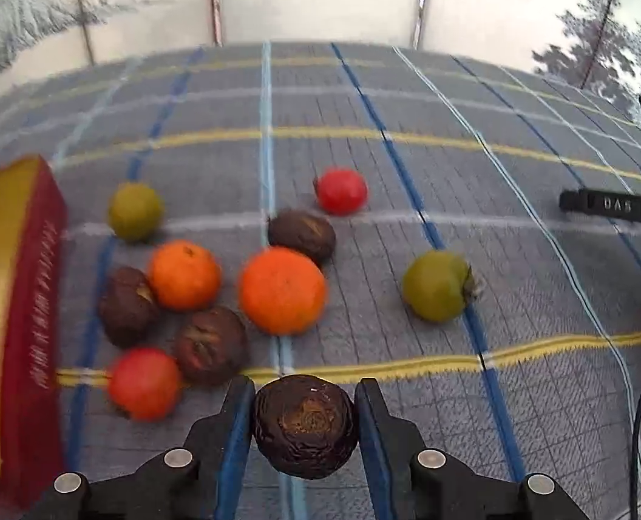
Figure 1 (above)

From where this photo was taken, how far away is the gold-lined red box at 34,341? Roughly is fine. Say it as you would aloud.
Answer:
fourteen centimetres
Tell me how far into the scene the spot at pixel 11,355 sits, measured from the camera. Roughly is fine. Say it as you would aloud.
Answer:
eleven centimetres
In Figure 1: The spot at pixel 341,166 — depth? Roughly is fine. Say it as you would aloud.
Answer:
twenty-eight centimetres
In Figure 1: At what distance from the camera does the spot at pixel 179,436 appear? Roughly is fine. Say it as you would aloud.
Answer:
fourteen centimetres
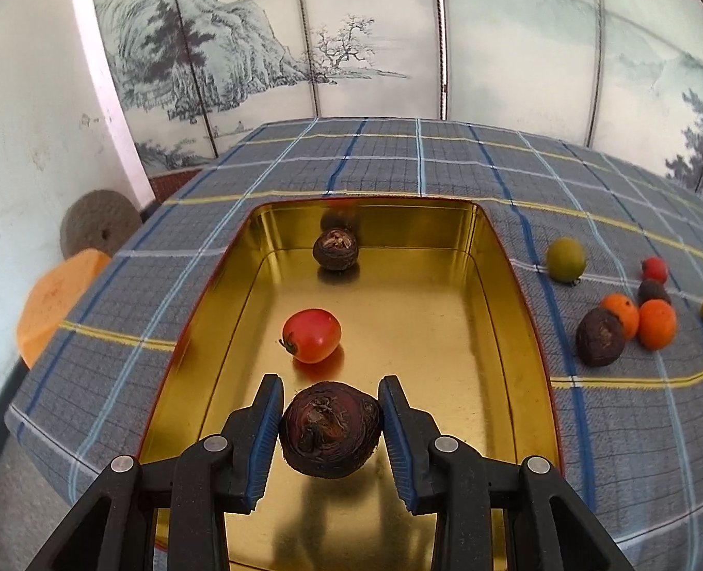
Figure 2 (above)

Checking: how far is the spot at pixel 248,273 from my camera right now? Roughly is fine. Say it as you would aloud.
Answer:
twenty-two centimetres
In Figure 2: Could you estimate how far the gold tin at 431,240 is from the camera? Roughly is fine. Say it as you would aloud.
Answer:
twenty-five centimetres
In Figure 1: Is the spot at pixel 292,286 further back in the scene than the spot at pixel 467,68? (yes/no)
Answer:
no
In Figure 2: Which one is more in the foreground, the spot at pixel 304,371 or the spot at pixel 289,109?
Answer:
the spot at pixel 304,371
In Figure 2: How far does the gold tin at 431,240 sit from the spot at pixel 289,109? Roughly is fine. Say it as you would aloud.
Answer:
one hundred eight centimetres
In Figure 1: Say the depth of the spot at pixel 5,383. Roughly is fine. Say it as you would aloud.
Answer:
ten centimetres
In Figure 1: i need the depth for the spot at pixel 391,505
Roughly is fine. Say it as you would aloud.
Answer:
six centimetres
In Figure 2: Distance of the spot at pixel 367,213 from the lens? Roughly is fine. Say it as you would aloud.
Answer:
twenty-four centimetres
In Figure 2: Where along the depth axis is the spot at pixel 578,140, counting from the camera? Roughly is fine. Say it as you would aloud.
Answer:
seventy-three centimetres
